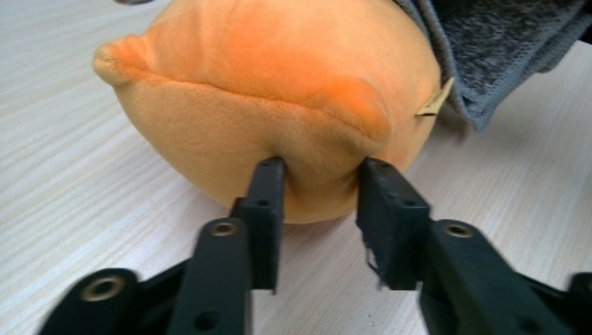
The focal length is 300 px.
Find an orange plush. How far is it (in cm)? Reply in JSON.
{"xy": [252, 80], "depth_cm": 11.0}
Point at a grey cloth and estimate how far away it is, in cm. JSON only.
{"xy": [501, 39], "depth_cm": 15.3}
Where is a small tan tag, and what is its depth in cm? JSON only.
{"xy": [430, 109], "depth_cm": 13.2}
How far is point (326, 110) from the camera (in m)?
0.09
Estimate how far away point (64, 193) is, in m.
0.17
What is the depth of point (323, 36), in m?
0.11
